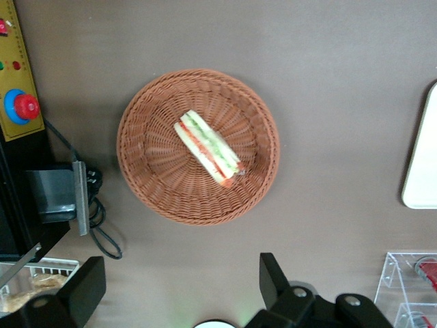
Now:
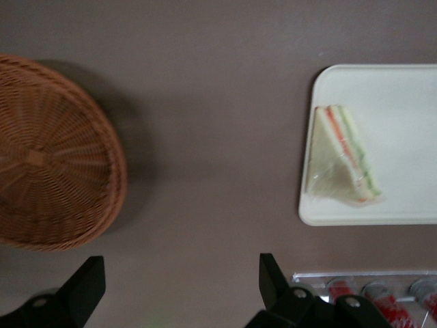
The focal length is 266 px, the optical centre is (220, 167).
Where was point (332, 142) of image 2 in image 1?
out of view
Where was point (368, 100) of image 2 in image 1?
out of view
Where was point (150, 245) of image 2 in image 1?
[271, 224]
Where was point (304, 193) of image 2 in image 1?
[407, 180]
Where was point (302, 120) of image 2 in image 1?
[413, 120]
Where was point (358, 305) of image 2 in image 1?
on the gripper
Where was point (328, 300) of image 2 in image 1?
[418, 275]
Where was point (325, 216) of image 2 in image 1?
[422, 201]
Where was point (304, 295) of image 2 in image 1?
on the gripper
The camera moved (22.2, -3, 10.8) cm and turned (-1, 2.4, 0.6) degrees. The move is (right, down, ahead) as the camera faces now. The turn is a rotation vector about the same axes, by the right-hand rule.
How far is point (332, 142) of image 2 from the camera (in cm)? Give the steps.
In image 1: out of view, so can't triangulate
Depth ≈ 42.2 cm
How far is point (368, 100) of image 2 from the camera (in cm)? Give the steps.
In image 1: out of view, so can't triangulate
Depth ≈ 39.9 cm
